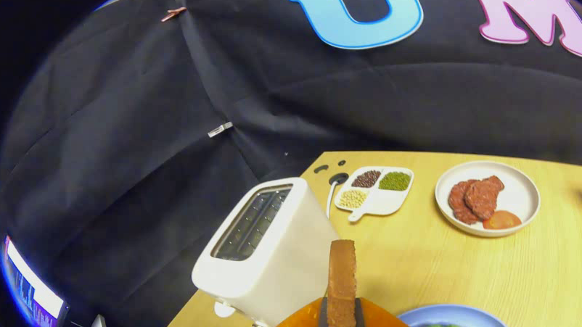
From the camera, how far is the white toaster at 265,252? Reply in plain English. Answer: Its depth is about 22.8 centimetres.
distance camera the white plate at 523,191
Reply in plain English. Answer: I'd estimate 28.2 centimetres.
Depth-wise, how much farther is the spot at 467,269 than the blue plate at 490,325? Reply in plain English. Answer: It's 10.1 centimetres deeper.
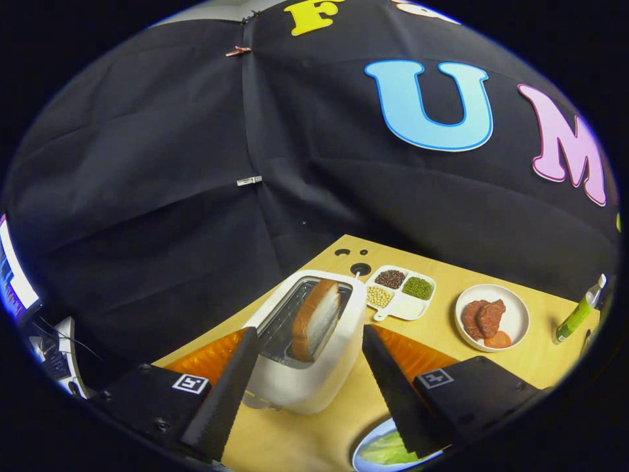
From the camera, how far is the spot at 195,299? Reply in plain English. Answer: Its depth is about 72.8 centimetres.
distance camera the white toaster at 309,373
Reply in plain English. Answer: I'd estimate 15.6 centimetres.
